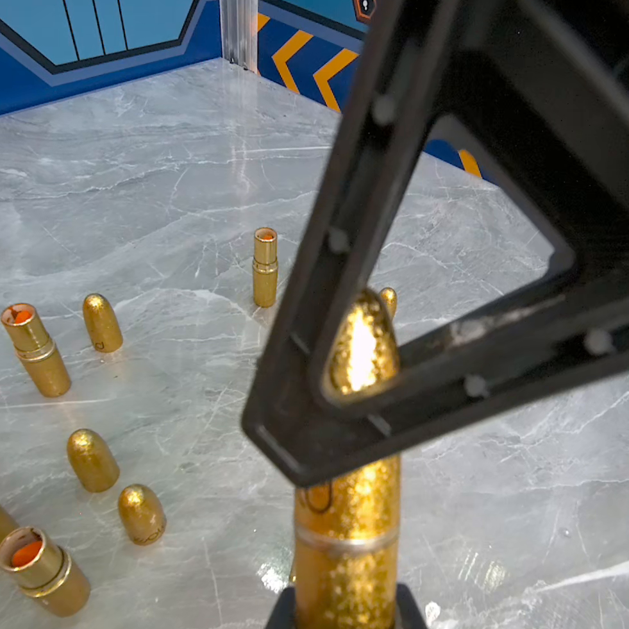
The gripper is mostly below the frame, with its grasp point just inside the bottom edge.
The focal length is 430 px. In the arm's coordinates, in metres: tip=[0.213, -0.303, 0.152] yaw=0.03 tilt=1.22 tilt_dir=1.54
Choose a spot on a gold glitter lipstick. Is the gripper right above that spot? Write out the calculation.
Gold glitter lipstick: pixel (347, 587)
Going straight down, the gripper lands at: (347, 606)
Error right in the picture ≈ -0.004 m
Error up in the picture ≈ -0.004 m
Picture right, in the arm's axes = (cos(yaw), sin(yaw)) = (cos(0.03), sin(0.03)) = (1.000, 0.030)
Picture up, in the arm's axes = (-sin(yaw), cos(yaw)) = (-0.030, 1.000)
Move = error right * picture right + error up * picture up = -0.004 * (1.000, 0.030) + (-0.004) * (-0.030, 1.000) = (-0.004, -0.004) m
New position = tip + move = (0.213, -0.303) + (-0.004, -0.004) = (0.209, -0.307) m
Length of the move = sqrt((-0.004)^2 + (-0.004)^2) = 0.006 m
Lined up (within 0.02 m)? 0.006 < 0.02, so yes
